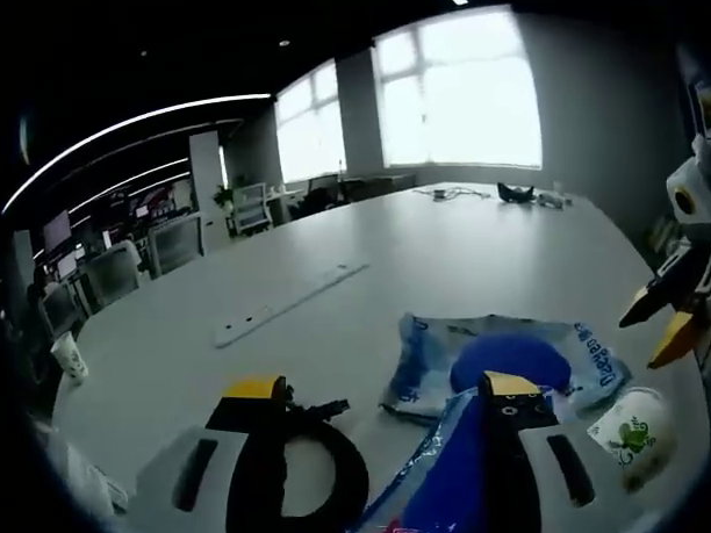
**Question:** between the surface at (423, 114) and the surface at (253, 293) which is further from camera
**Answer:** surface at (423, 114)

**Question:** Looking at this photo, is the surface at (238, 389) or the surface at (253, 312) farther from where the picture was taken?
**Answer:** surface at (253, 312)

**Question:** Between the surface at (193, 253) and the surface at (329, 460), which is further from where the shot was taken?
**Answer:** surface at (193, 253)

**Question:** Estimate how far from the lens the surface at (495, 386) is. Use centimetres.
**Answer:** 8.0

